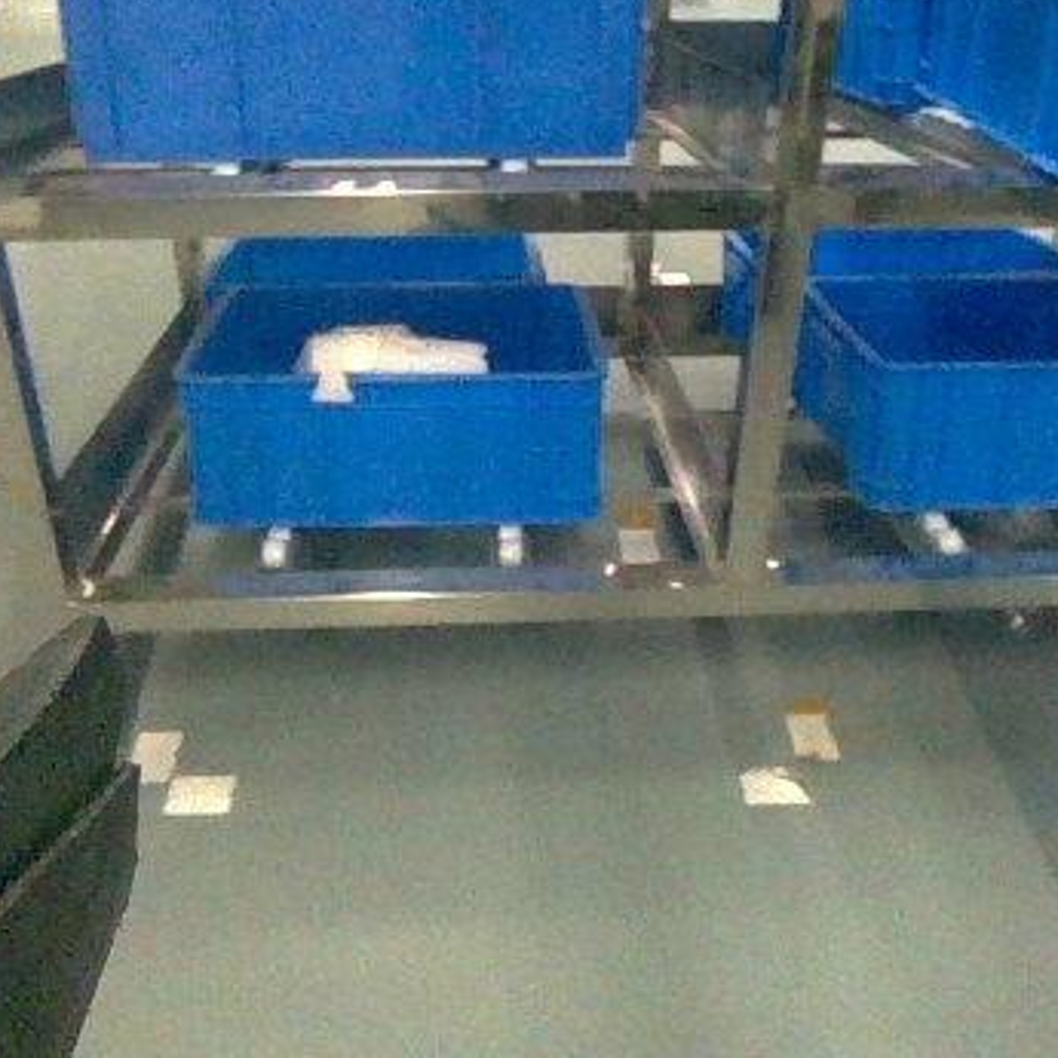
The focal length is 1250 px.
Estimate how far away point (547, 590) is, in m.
1.187
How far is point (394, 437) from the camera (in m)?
1.221
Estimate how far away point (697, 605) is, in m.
1.196
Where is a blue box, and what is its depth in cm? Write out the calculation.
Pixel: (504, 446)
Opposite edges: (185, 406), (599, 406)
Apparent span = 599 − 185 = 414 px
True span ≈ 40.1 cm
Distance = focal length × true span ÷ apparent span = 1250 × 40.1 ÷ 414 = 121.1 cm
